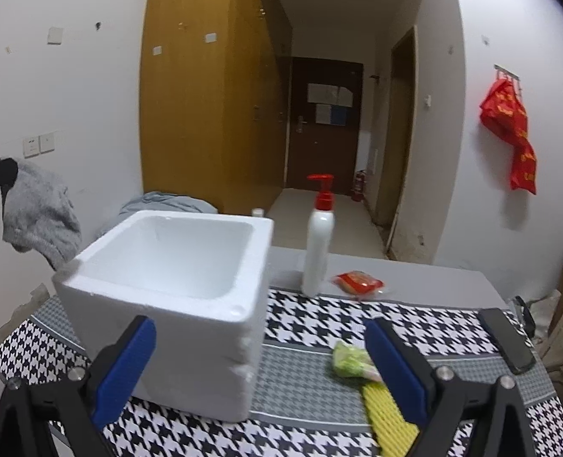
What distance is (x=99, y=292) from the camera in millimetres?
150

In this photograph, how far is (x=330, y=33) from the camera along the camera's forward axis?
299.7 cm

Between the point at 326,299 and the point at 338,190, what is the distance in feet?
11.992

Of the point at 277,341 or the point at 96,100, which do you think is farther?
the point at 96,100

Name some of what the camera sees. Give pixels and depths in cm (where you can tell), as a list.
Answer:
- black phone (505, 339)
- yellow-and-green soft toy (349, 362): 26.6 cm
- cloth (40, 214): 13.3 cm
- white pump bottle (318, 244): 39.0 cm
- red packet (359, 283): 43.5 cm
- houndstooth table cover (301, 443): 19.5 cm

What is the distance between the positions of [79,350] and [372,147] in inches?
142.35

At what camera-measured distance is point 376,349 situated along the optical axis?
0.095m

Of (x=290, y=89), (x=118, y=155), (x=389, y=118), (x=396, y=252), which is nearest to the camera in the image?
(x=118, y=155)

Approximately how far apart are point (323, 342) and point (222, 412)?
17.7cm

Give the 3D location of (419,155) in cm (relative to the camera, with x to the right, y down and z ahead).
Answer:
(101.3, -54.2, 165.9)

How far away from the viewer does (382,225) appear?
283.5 centimetres

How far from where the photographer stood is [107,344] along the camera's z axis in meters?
0.171

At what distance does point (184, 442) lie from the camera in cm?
17.9

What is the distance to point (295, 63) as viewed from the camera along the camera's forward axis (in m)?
3.285

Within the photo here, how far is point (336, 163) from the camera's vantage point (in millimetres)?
3774

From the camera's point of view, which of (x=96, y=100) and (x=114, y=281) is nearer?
(x=114, y=281)

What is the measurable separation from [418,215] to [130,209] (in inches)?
73.26

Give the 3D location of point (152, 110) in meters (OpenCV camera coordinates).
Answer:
(-0.776, -0.748, 1.339)
